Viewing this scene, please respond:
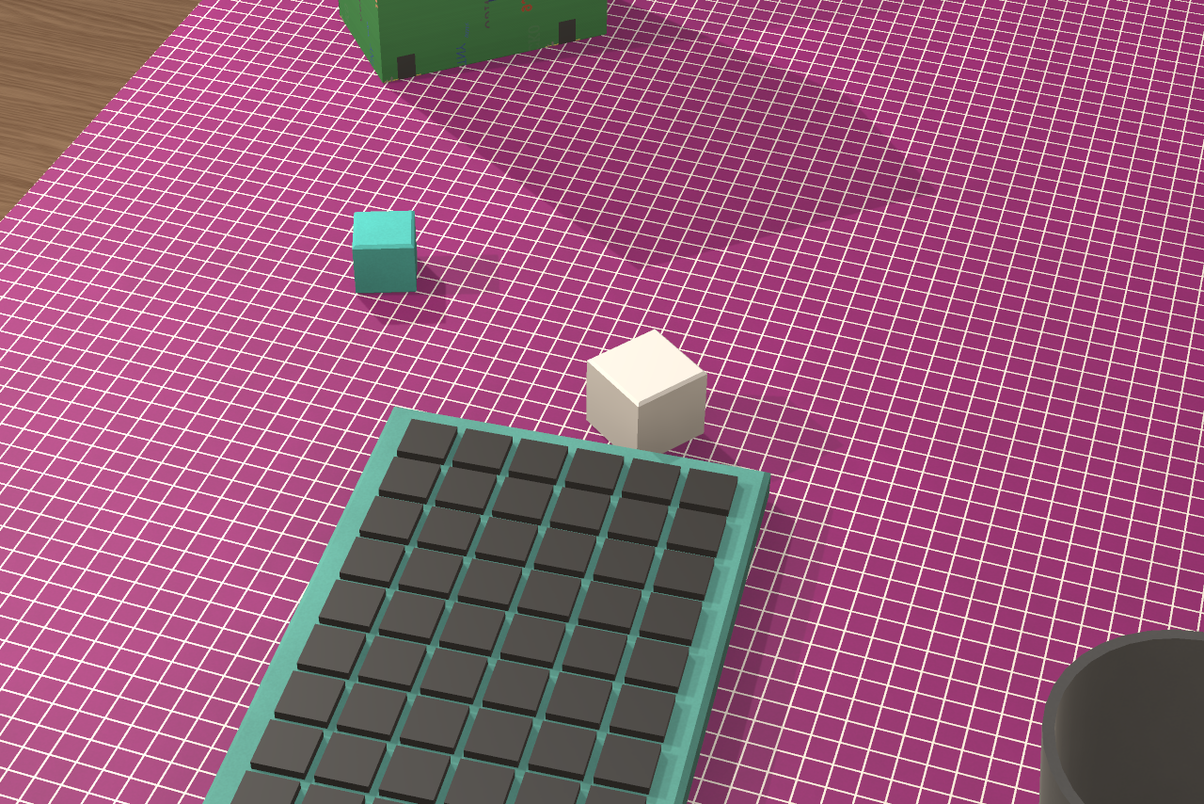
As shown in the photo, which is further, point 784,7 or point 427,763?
point 784,7

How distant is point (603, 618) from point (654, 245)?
8.24 inches

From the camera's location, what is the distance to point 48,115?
223.1 cm

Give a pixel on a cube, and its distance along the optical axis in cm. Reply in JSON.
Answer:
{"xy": [646, 394], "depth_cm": 68.7}

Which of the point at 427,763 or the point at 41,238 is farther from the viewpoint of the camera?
the point at 41,238

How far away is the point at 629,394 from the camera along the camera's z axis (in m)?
0.687

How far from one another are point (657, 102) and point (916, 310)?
0.541 ft

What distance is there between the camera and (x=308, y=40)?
0.901 m

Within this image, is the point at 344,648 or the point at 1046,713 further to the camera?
the point at 344,648

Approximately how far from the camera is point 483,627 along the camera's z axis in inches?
24.61

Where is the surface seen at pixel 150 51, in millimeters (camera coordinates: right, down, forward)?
(-506, -392, 2328)

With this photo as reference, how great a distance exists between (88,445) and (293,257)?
4.73 inches

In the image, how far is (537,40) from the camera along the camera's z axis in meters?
0.894

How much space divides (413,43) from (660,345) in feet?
0.758

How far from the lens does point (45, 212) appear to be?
2.644 feet

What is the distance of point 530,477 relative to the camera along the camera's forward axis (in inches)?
26.61

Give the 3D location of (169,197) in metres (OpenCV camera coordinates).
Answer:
(-0.169, -0.080, 0.814)

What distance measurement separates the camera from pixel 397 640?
0.621m
